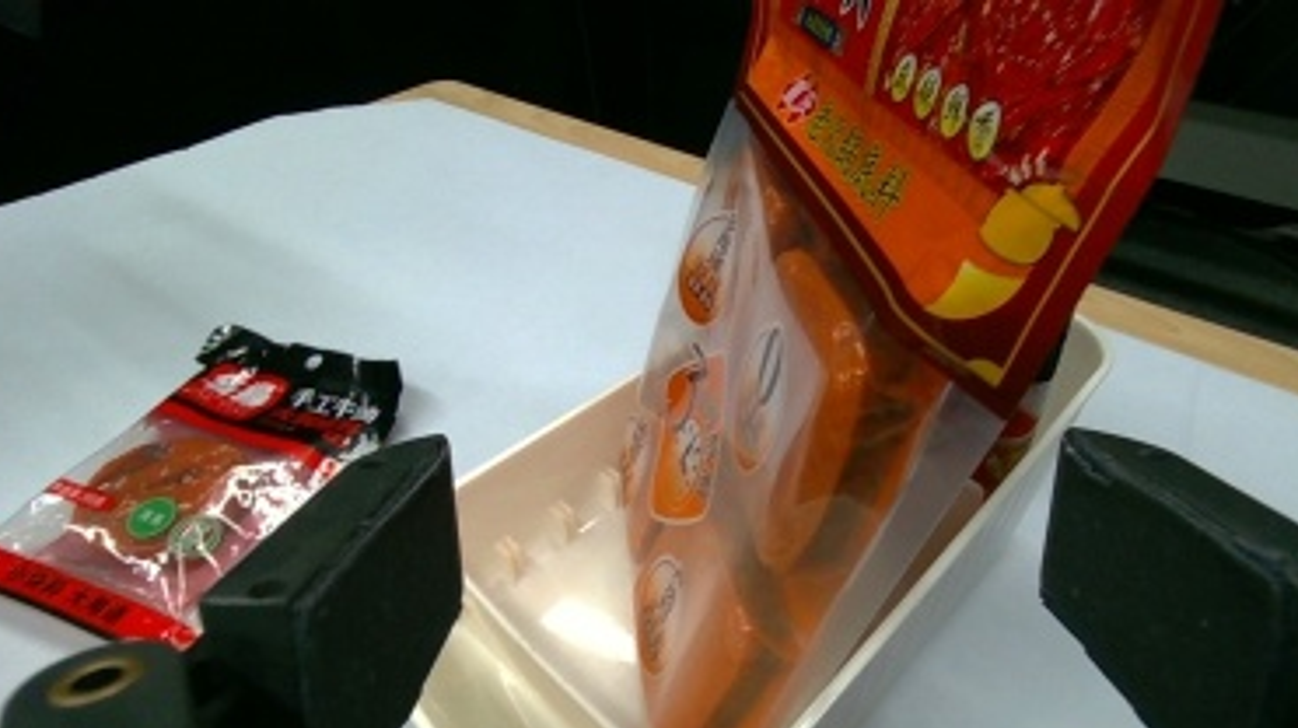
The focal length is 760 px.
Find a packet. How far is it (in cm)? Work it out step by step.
Pixel: (152, 516)
Endpoints: (58, 613), (350, 357)
Size in pixels = sqrt((350 - 58)**2 + (613 - 357)**2) = 388 px
Real size ~ 15.1 cm
Depth = focal length * real size / size in pixels = 760 * 15.1 / 388 = 29.6 cm
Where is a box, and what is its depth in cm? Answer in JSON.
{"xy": [533, 726], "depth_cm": 24.0}
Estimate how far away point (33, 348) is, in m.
0.397
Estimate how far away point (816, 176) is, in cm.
17.8
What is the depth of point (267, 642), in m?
0.061
